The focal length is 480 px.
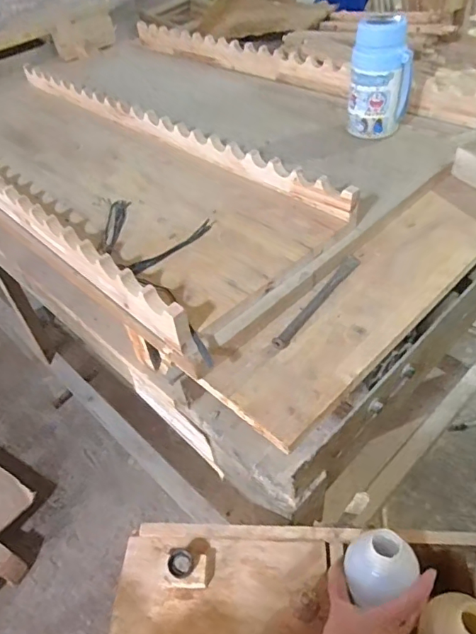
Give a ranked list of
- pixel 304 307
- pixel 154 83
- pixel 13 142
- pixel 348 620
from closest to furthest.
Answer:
pixel 348 620, pixel 304 307, pixel 13 142, pixel 154 83

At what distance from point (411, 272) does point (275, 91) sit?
2.224 ft

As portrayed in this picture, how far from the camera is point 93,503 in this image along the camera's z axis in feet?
4.838

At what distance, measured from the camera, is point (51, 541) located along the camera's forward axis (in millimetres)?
1385

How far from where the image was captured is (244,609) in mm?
566

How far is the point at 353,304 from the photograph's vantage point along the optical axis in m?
0.674

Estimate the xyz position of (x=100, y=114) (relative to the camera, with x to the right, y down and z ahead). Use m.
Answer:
(-0.315, -0.462, 1.105)

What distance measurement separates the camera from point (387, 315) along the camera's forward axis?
655mm

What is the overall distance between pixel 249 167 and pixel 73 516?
1.171 metres

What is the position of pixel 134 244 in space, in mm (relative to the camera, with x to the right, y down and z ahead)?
(-158, -110, 735)

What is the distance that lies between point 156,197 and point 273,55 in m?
0.612

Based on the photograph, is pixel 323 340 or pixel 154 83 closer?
pixel 323 340

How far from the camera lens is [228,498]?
4.765ft

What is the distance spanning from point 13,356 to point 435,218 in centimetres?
165.2

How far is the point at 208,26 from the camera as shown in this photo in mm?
1491

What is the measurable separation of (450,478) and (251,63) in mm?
1282

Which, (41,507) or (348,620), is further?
(41,507)

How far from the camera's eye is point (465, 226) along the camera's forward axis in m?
0.765

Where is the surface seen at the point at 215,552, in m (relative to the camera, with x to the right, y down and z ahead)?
(-0.028, 0.298, 0.612)

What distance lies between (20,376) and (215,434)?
1338 mm

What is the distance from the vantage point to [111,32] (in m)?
2.046

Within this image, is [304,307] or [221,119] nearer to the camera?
[304,307]

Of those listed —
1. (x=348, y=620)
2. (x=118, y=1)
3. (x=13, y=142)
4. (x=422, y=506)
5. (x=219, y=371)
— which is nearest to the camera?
(x=348, y=620)
